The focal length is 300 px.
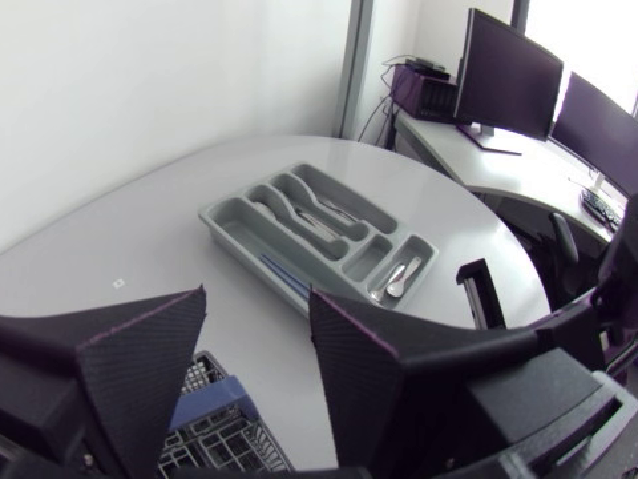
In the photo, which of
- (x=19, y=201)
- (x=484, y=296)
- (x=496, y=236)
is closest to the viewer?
(x=484, y=296)

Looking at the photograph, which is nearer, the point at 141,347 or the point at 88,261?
the point at 141,347

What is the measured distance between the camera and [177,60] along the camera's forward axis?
554mm

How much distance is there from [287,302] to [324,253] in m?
0.122

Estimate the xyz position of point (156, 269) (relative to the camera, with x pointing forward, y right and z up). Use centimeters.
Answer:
(45.2, -27.0, -5.5)

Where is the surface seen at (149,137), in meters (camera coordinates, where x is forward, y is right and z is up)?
(0.611, -0.402, 0.243)

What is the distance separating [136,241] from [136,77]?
36.1 cm

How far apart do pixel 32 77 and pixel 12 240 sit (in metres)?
0.355

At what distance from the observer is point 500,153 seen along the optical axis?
1134 mm

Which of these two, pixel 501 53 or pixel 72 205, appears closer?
pixel 72 205

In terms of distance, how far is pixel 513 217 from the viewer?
1.913 metres

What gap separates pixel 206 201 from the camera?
0.601m

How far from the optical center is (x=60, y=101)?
374mm

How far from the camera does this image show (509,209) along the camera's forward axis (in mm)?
1911

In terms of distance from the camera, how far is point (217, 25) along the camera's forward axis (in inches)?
22.93

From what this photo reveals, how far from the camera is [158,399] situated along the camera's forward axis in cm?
6.6

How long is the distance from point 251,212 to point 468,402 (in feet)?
1.674

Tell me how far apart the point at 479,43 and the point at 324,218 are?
91.6cm

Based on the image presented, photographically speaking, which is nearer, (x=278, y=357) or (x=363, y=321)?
(x=363, y=321)

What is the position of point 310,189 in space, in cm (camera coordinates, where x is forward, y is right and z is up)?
(66.8, -1.8, 11.1)

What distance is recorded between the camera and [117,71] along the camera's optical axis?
0.446 m

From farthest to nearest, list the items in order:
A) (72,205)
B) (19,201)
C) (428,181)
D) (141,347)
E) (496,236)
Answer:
(428,181) > (496,236) > (72,205) > (19,201) > (141,347)

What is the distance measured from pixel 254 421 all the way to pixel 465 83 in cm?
118.0
